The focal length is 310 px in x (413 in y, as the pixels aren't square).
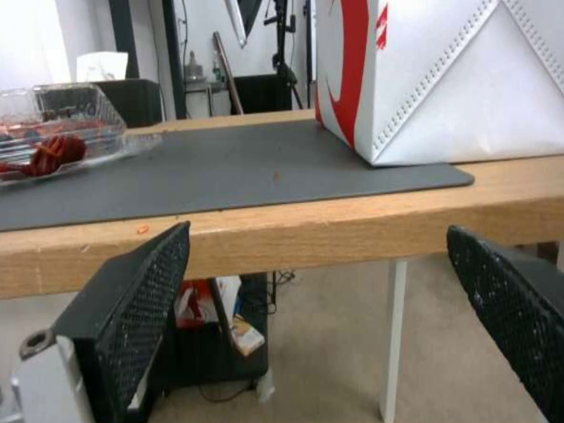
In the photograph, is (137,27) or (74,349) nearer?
(74,349)

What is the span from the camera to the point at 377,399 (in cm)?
105.7

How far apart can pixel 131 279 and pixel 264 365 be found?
3.689ft

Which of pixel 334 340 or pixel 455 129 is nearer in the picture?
pixel 455 129

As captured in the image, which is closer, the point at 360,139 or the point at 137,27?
the point at 360,139

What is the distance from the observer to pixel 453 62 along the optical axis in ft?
0.747

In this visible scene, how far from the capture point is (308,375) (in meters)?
1.167

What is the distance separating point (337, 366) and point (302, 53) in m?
1.899

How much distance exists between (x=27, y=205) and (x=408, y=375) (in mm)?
1167

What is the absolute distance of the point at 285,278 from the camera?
1.727m

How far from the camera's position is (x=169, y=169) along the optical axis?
306 millimetres

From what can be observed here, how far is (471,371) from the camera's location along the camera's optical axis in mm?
1087

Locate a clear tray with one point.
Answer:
[55,128]

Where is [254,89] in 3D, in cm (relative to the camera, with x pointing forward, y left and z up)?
(262.9, 23.3, 77.6)

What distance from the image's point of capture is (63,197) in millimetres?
247

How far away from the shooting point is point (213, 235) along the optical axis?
0.175m

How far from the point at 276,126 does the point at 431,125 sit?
0.311 meters

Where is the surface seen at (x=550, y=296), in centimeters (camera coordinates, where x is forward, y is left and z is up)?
(7.6, -6.9, -1.6)
